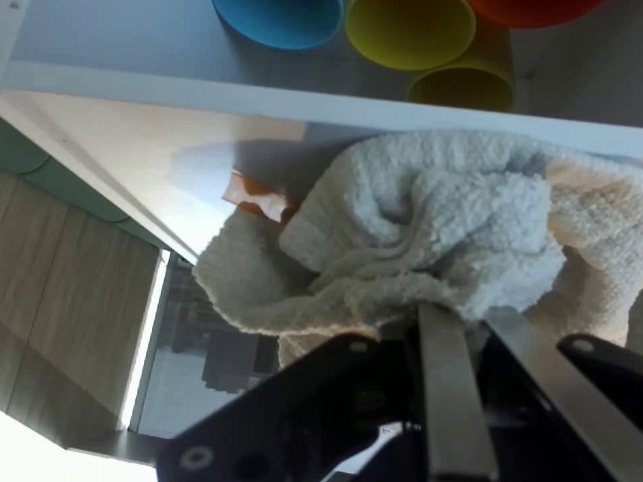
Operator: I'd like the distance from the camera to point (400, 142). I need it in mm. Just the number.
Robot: 125
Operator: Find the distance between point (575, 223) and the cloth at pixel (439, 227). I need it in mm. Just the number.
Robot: 40
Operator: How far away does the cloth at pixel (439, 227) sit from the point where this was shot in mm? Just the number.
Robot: 120
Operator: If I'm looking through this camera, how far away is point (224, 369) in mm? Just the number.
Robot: 3358
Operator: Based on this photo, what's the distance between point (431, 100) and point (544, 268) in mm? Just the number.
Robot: 245
